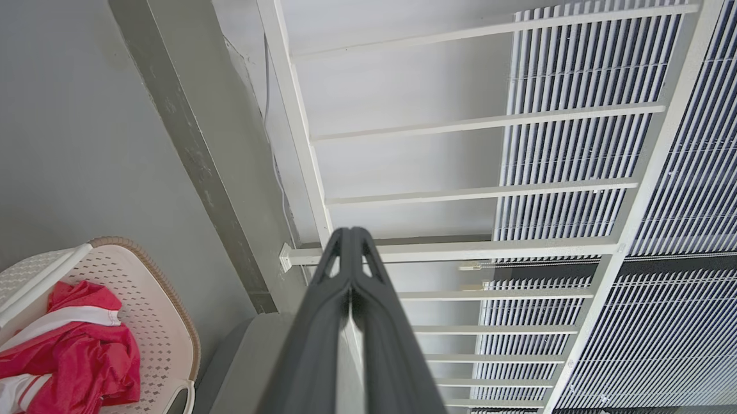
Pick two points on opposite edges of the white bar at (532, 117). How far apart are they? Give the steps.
Actual size ≈ 76.9 cm
Opposite edges: (311, 139), (664, 105)
Size in the image = sqrt((664 - 311)^2 + (139 - 105)^2) = 355 px
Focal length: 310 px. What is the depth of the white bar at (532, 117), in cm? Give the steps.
Depth = focal length * actual size / size in the image = 310 * 76.9 / 355 = 67.2 cm
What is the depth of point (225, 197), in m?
0.73
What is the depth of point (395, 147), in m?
1.01
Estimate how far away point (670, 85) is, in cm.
60.5
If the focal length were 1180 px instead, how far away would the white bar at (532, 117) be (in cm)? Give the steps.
Depth = focal length * actual size / size in the image = 1180 * 76.9 / 355 = 255.6 cm
